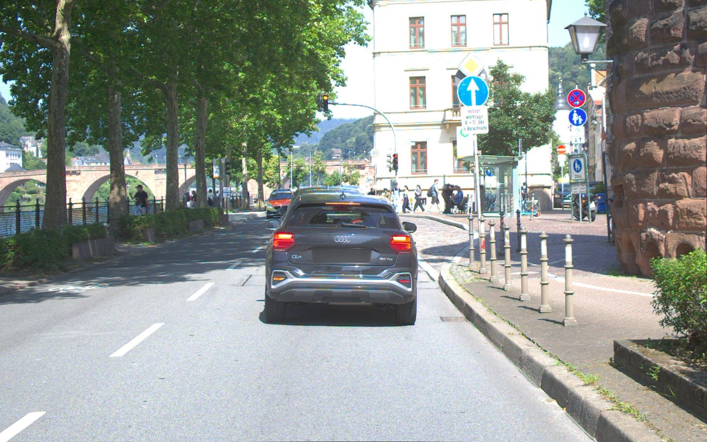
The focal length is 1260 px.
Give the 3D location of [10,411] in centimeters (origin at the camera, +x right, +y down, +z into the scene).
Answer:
(-246, 140, 909)

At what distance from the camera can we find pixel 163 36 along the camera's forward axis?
136 feet

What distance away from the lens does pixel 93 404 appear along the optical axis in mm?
9198

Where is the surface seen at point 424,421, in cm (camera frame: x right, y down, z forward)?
(50, 138, 855)

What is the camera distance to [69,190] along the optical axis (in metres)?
30.9

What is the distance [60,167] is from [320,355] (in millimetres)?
20245

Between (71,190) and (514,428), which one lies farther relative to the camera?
(71,190)

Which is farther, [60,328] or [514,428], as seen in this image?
[60,328]

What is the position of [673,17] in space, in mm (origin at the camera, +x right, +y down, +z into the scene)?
(4381, -2686, 17145)

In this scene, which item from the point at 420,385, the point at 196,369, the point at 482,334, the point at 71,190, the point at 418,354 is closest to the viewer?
the point at 420,385

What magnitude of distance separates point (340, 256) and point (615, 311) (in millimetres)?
3097

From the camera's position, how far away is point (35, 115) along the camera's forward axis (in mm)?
50545

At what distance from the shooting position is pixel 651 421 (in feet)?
24.8

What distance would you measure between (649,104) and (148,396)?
1044cm

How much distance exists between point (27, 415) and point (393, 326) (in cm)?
641

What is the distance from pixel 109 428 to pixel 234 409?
103 cm

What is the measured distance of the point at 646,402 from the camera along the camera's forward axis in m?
8.16

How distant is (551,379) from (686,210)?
7.70 meters

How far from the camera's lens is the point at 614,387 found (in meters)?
8.79

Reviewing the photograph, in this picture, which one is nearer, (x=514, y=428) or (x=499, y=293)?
(x=514, y=428)

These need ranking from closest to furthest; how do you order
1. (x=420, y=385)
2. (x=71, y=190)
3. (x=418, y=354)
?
(x=420, y=385)
(x=418, y=354)
(x=71, y=190)

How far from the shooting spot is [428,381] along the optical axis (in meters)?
10.4

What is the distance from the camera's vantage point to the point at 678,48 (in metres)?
17.0
